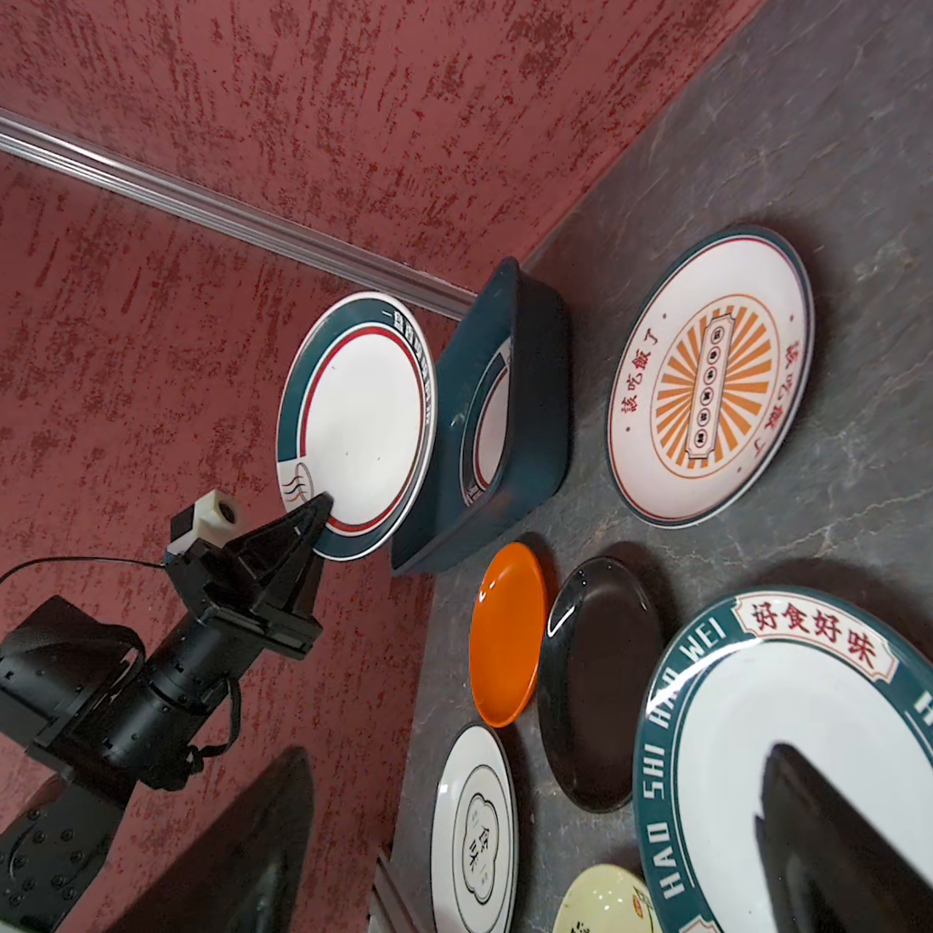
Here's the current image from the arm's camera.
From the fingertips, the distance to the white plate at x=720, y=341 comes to thirteen inches.
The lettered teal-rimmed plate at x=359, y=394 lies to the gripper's left.
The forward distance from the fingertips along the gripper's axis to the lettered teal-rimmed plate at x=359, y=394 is fourteen inches.
